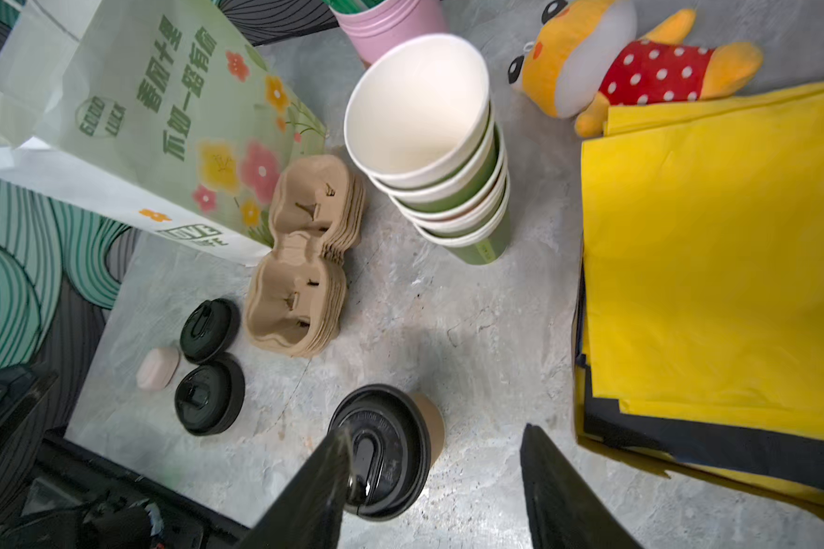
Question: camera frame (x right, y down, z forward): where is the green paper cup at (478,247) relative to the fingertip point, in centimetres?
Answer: [4.0, -6.3, 17.9]

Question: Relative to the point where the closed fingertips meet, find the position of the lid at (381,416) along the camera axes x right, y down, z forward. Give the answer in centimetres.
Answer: [-3.8, 5.9, 14.6]

